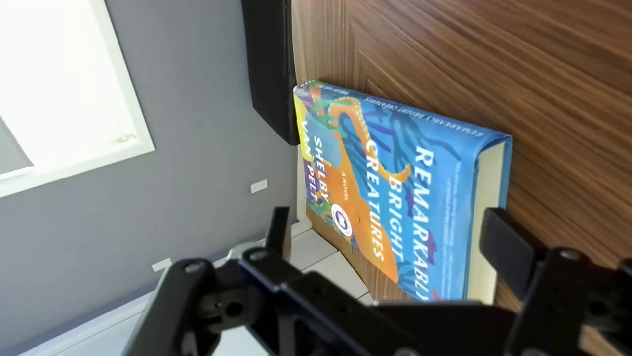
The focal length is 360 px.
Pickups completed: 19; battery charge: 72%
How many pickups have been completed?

19 pickups

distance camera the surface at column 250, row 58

Roughly 202 cm.

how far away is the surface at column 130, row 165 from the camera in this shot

Roughly 205 cm.

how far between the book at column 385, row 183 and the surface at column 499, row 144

Roughly 10 cm.

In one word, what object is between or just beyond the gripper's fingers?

Book

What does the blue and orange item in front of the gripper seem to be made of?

It seems to be made of paper and card.

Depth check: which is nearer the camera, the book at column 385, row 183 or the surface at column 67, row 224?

The book at column 385, row 183.

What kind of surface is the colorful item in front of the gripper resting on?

It is resting on a brown surface with a wood grain pattern.

